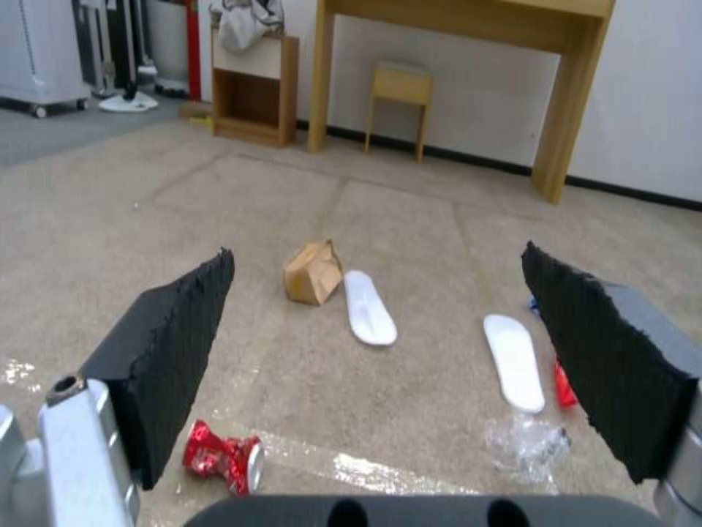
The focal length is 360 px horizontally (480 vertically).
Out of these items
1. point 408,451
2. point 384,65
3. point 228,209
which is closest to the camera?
point 408,451

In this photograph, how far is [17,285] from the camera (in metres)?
0.789

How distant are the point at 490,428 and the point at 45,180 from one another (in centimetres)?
150.7

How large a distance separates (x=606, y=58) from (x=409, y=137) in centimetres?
114.1

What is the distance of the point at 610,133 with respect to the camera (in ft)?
6.947

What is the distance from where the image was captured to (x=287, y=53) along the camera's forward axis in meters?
1.877

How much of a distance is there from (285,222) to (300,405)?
68.0 cm

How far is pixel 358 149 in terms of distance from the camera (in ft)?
7.081

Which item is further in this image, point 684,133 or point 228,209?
point 684,133

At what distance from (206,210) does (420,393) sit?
0.886 metres

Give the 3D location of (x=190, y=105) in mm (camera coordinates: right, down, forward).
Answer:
(-1019, -745, 2242)

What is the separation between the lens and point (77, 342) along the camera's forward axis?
0.686 m

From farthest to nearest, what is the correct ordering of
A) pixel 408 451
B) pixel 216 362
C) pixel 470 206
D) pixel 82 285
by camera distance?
pixel 470 206, pixel 82 285, pixel 216 362, pixel 408 451

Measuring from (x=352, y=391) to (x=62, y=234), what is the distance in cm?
89.0

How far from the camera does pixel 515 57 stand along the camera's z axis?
210.0 centimetres

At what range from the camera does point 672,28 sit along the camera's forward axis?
1921mm

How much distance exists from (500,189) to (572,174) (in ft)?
2.192

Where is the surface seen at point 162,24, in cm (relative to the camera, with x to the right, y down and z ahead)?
(-132.6, -125.4, 248.3)

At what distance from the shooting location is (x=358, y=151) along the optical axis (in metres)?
2.128

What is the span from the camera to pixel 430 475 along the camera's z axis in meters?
0.571

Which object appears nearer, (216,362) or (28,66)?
(216,362)

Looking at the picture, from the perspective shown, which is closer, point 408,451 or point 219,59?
point 408,451

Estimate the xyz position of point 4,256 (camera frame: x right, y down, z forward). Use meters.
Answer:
(-0.845, -0.011, 0.862)
